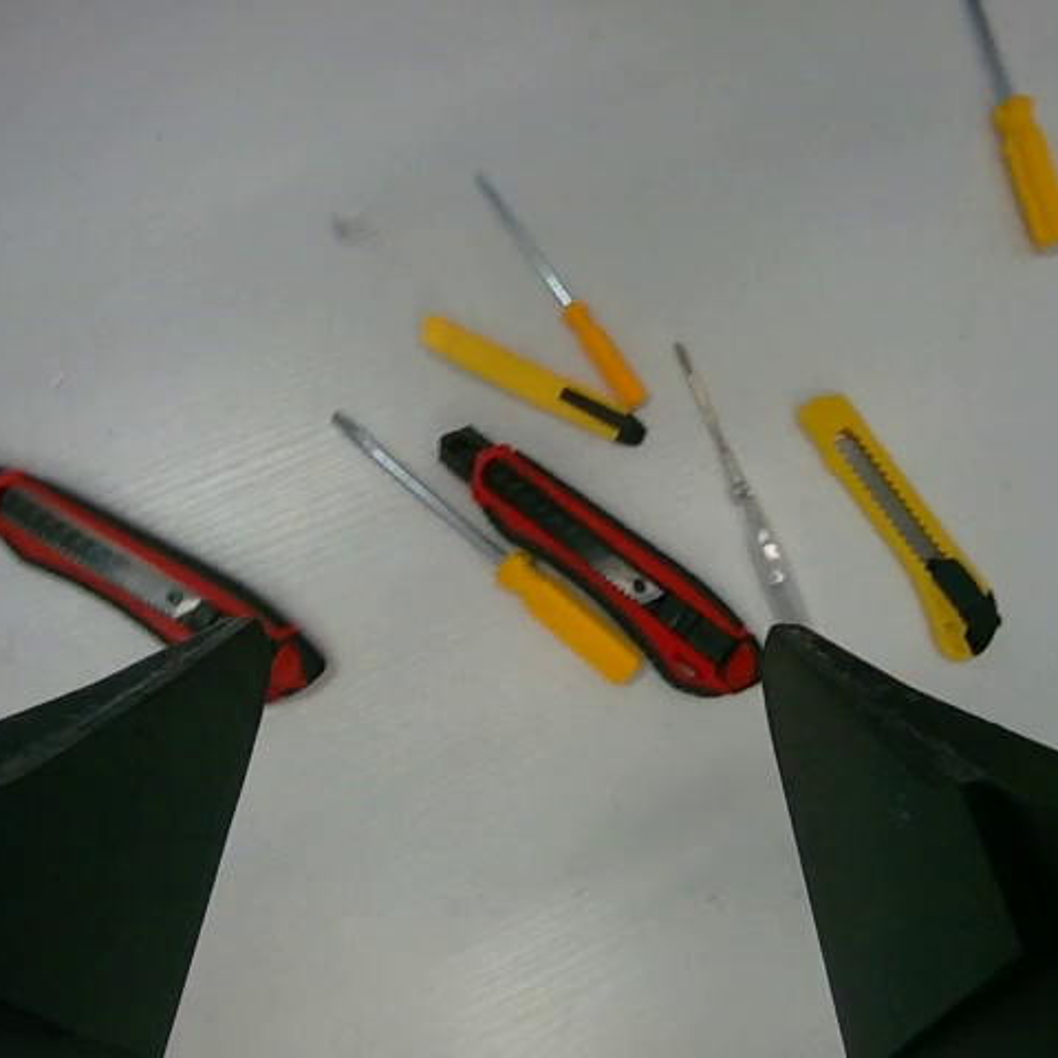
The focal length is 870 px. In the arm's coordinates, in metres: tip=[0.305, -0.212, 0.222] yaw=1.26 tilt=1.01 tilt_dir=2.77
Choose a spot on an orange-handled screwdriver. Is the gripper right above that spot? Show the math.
Orange-handled screwdriver: pixel (600, 347)
Where the gripper would land: (478, 647)
Gap right in the picture: about 0.048 m
Gap up in the picture: about 0.123 m
Picture right, in the arm's axes = (cos(yaw), sin(yaw)) = (cos(1.26), sin(1.26)) = (0.306, 0.952)
Picture up, in the arm's axes = (-sin(yaw), cos(yaw)) = (-0.952, 0.306)
Move = gap right * picture right + gap up * picture up = 0.048 * (0.306, 0.952) + 0.123 * (-0.952, 0.306) = (-0.102, 0.083) m
Target = tip + move = (0.305, -0.212) + (-0.102, 0.083) = (0.203, -0.129) m
Distance to move = sqrt((-0.102)^2 + 0.083^2) = 0.132 m
Lined up (within 0.02 m)? 0.132 >= 0.02, so no
